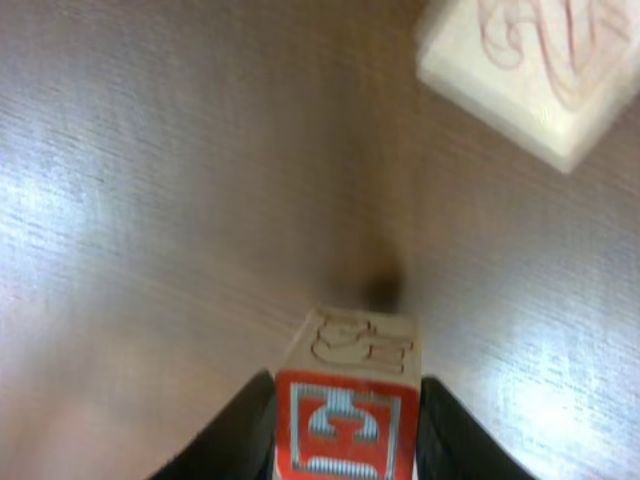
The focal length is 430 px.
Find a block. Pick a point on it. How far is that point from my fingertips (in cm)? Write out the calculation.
Where the fingertips would meet: at (343, 397), depth ~ 9.5 cm
Block: at (350, 375), depth ~ 8.3 cm
Ahead = object depth - fingertip depth = 8.3 - 9.5 = -1.2 cm
Right of the fingertips ~ 0.1 cm
Down from the fingertips ~ -0.9 cm
Straight-line distance = sqrt(ahead**2 + right**2 + down**2) = sqrt((-1.2)**2 + 0.1**2 + (-0.9)**2) = 1.5 cm
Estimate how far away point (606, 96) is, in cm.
6.6
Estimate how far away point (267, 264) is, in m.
0.125
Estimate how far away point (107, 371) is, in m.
0.157
